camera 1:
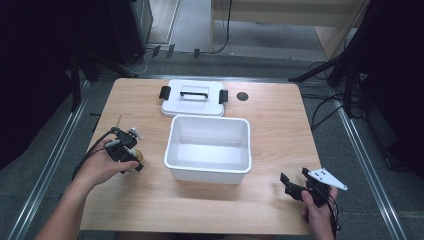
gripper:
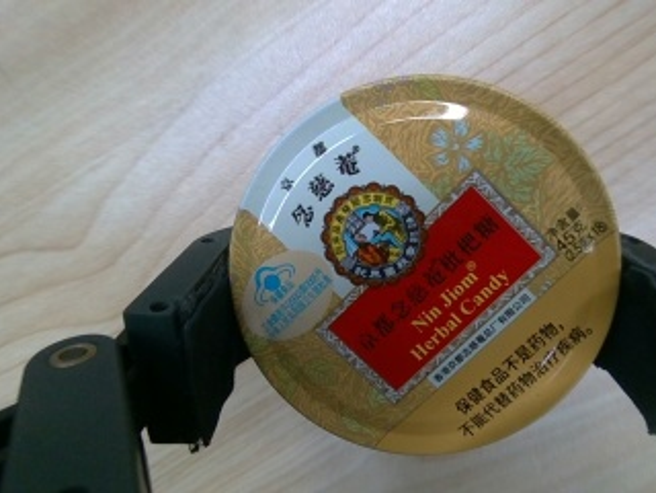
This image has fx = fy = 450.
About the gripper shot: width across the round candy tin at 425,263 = 2.5 inches.
